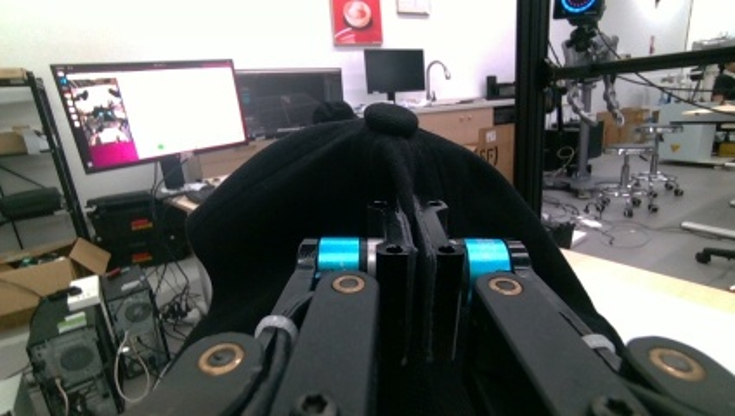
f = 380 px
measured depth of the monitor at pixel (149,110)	1.40 meters
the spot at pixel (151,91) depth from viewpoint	1.39 meters
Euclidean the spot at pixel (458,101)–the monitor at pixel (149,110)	2.78 meters
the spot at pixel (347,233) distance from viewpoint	0.13 meters
